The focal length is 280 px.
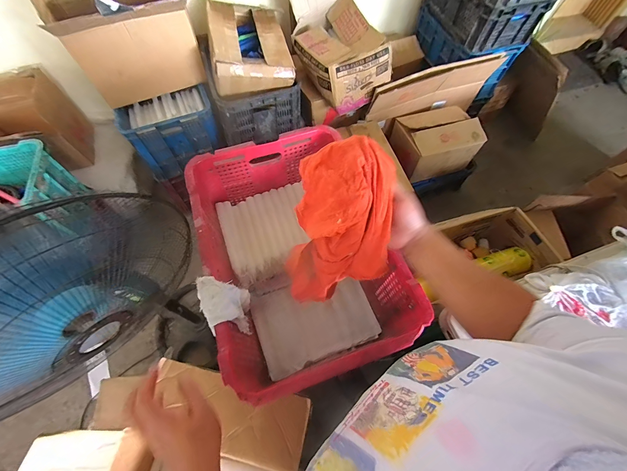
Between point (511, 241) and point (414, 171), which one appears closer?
point (511, 241)

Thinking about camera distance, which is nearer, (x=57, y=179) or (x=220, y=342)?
(x=220, y=342)

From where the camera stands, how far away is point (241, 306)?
0.533m

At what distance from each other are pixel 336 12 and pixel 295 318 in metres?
1.408

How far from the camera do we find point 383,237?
1.190 feet

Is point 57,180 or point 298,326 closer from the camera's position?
point 298,326

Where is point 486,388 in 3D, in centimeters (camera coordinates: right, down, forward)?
(13.3, 11.8, 21.3)

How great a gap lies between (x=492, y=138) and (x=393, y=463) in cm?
233.4

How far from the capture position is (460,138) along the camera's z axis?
4.279 feet

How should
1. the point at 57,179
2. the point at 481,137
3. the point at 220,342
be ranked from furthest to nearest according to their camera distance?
the point at 481,137 → the point at 57,179 → the point at 220,342

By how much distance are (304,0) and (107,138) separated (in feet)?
4.065

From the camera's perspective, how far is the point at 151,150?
1191 mm

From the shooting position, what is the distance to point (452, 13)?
1.388 metres

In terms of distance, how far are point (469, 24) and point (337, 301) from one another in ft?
4.749

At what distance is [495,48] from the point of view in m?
1.359

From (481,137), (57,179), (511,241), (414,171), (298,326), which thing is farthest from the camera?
(414,171)

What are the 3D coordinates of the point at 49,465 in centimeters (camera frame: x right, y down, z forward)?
(-46.7, 40.7, 49.1)

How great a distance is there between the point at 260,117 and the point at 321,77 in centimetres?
30.5

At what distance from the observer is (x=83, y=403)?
1203mm

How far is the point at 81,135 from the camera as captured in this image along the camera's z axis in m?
1.425

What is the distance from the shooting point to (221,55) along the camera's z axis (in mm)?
1058

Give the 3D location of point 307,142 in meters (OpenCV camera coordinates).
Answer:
(-0.015, -0.228, 0.677)

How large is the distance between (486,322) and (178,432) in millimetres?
386
